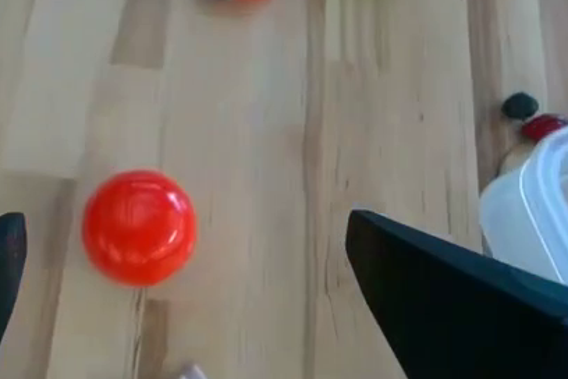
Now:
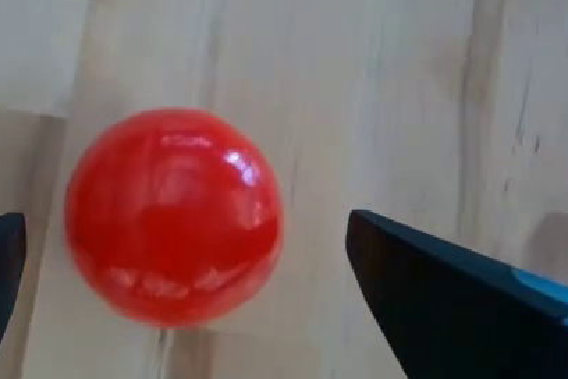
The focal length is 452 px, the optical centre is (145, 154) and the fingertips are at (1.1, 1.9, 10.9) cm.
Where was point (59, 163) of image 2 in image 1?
[73, 205]
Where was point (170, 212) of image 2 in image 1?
[136, 225]
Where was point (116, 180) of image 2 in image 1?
[108, 209]
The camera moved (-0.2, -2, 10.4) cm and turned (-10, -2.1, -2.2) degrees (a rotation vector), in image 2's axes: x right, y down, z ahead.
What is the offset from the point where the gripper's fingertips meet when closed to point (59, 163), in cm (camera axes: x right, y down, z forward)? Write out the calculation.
Same point in image 1: (73, 205)
Lens distortion: small
Corrected for the turn = (73, 205) rotated by (10, 2.1, 2.2) degrees = (90, 123)
Shift in y = 123 - 163 = -40 px
Pixels from centre = 123 - 154 = -31 px
Depth = (focal length * move down - pixels from centre * move ahead) / shift = (452 * (-2) - (-31) * 10.4) / (-40) = (-904 - (-322.4)) / (-40) = -581.6 / (-40) = 14.5 cm
Right of the camera = (x - centre x) * depth / focal length = (59 - 145) * 14.5 / 452 = -2.8 cm
Down from the camera = (y - centre y) * depth / focal length = (163 - 154) * 14.5 / 452 = 0.3 cm
From the fingertips = (right, down, depth) - fingertips = (-2.8, 0.3, 14.5) - (1.1, 1.9, 10.9) = (-3.9, -1.6, 3.6) cm
If I closed now, would that point be between the fingertips? no
